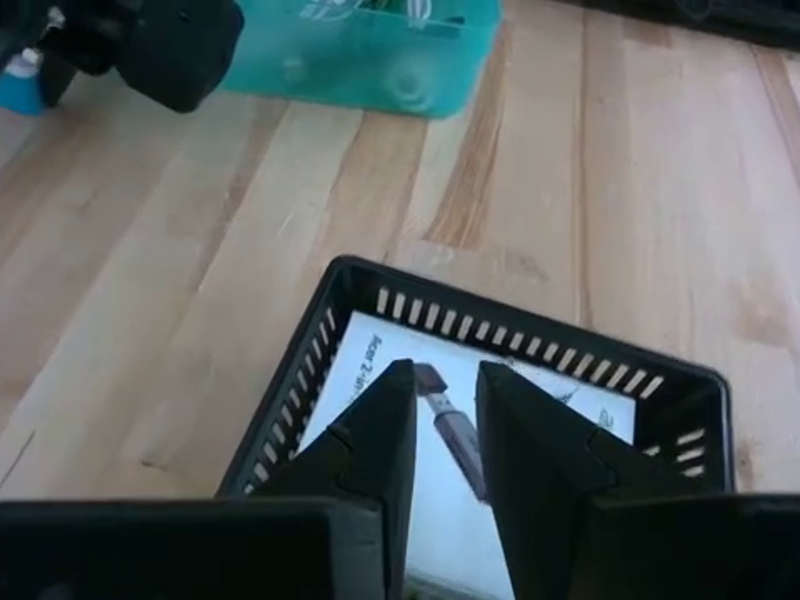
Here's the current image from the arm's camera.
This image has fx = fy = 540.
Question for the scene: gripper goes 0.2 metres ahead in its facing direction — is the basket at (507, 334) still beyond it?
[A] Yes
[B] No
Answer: B
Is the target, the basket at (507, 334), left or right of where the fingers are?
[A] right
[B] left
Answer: A
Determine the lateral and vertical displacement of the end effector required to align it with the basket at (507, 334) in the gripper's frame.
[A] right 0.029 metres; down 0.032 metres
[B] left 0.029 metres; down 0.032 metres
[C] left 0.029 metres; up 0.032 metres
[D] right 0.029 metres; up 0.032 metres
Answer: A
